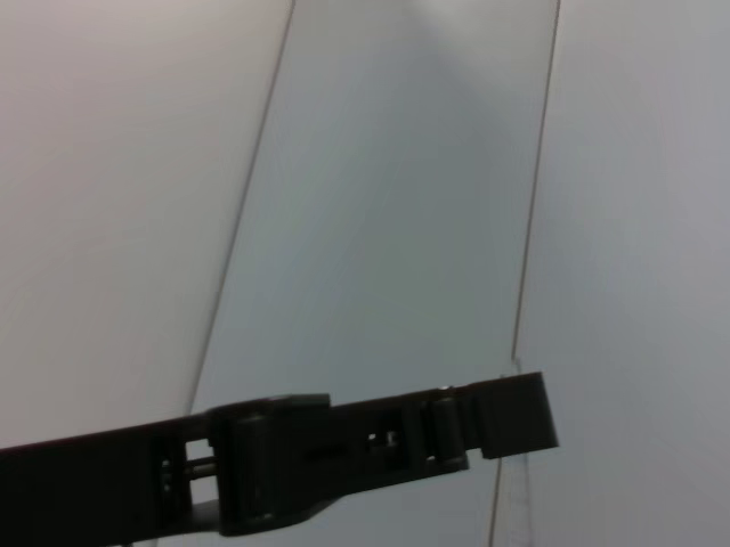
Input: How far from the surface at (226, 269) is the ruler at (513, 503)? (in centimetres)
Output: About 46.9 cm.
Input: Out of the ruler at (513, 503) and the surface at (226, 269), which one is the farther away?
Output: The surface at (226, 269).
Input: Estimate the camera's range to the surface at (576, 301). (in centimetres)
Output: About 53.9 cm.
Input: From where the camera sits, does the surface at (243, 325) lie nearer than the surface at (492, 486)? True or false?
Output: False.
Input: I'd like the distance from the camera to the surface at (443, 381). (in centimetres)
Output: About 58.9 cm.
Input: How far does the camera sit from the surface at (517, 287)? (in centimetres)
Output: About 57.7 cm.
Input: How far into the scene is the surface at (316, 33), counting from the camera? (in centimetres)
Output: About 89.3 cm.
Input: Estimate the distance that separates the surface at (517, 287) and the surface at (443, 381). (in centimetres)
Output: About 10.1 cm.
